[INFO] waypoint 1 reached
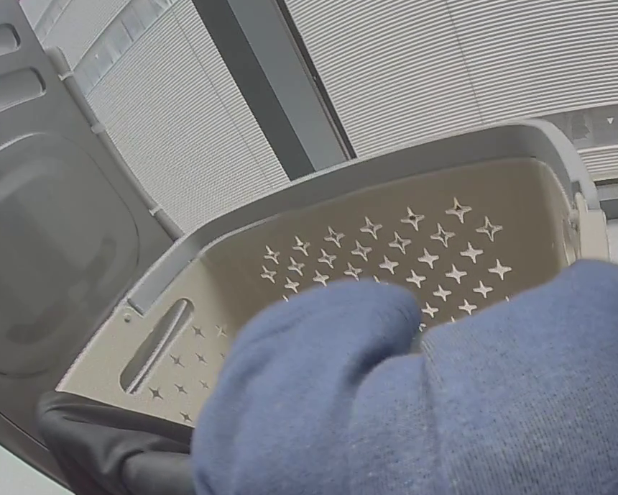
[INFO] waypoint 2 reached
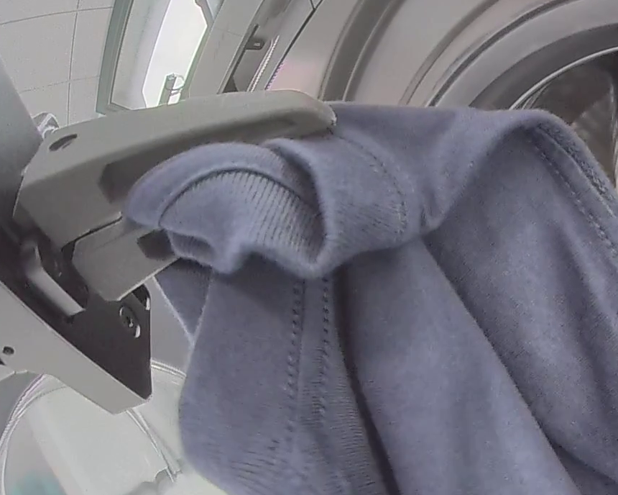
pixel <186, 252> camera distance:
8.5 cm.
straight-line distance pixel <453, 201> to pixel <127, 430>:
24.8 cm.
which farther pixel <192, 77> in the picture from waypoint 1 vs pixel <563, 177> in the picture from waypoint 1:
Pixel <192, 77> in the picture from waypoint 1.
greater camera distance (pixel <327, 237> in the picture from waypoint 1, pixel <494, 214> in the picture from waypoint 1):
Pixel <327, 237> in the picture from waypoint 1.
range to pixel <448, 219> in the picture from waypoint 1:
28.3 cm.
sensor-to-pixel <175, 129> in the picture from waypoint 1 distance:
101.8 cm.
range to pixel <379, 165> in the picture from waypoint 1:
29.5 cm.
